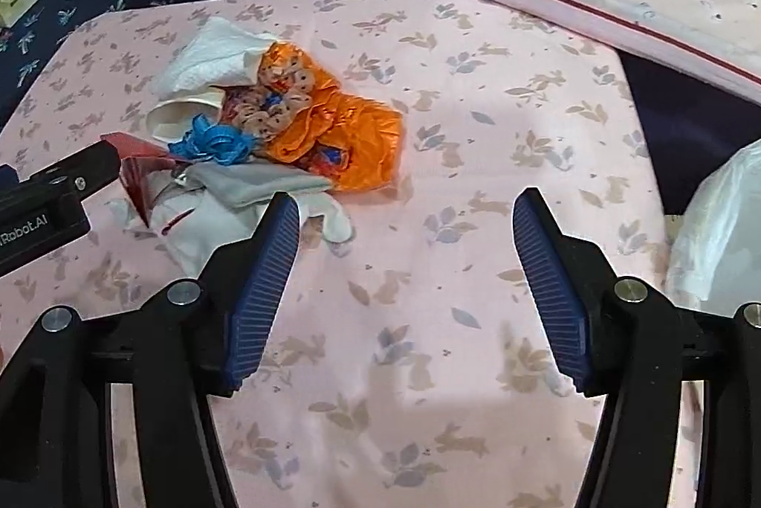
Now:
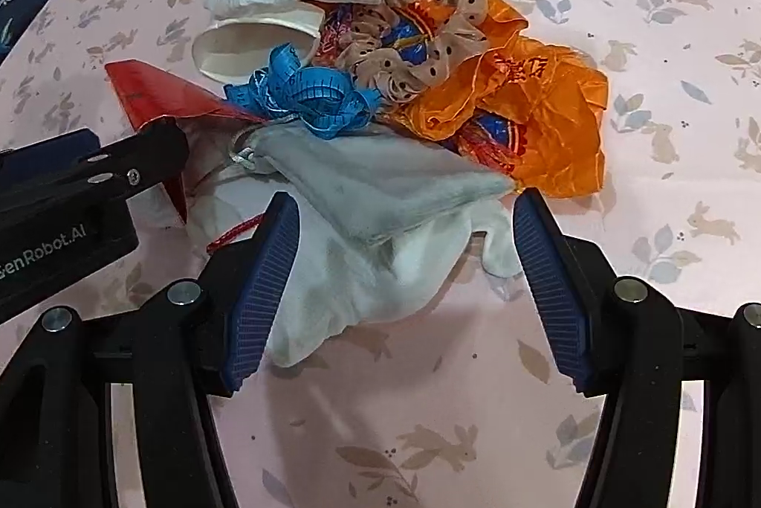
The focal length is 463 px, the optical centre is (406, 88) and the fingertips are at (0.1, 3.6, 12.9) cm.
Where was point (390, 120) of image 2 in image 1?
[263, 152]
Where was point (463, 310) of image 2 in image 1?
[313, 264]
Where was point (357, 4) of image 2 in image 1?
[243, 86]
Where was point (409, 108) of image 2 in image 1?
[272, 144]
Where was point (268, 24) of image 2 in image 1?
[192, 102]
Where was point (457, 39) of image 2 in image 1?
[292, 101]
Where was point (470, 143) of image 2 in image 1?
[316, 165]
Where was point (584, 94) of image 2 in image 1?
[381, 127]
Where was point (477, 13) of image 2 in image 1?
[307, 84]
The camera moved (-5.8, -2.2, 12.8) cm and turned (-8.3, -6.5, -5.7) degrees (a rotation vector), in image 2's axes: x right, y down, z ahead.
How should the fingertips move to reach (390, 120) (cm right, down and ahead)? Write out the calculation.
Match in image 1: (263, 152)
Lens distortion: too large to triangulate
Depth ≈ 18.6 cm
Right of the camera = (x - centre x) * depth / focal length = (390 - 406) * 18.6 / 463 = -0.6 cm
Down from the camera = (y - centre y) * depth / focal length = (120 - 88) * 18.6 / 463 = 1.3 cm
From the fingertips = (right, down, depth) - fingertips = (-0.6, 1.3, 18.6) - (0.1, 3.6, 12.9) = (-0.7, -2.3, 5.7) cm
Between the fingers? no
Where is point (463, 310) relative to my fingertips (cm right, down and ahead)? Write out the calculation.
Match in image 1: (313, 264)
Lens distortion: noticeable, but triangulation still works here
Without the rotation = (313, 264) rotated by (8.3, 6.5, 5.7) degrees = (357, 182)
Shift in y = 182 - 310 = -128 px
Pixels from centre = 182 - 88 = 94 px
Depth = (focal length * move down - pixels from centre * move ahead) / shift = (463 * (-2.2) - 94 * 12.8) / (-128) = (-1018.6 - 1203.2) / (-128) = -2221.8 / (-128) = 17.4 cm
Right of the camera ≈ 2.3 cm
Down from the camera ≈ 9.2 cm
From the fingertips = (right, down, depth) - fingertips = (2.3, 9.2, 17.4) - (0.1, 3.6, 12.9) = (2.2, 5.6, 4.5) cm
Between the fingers? no
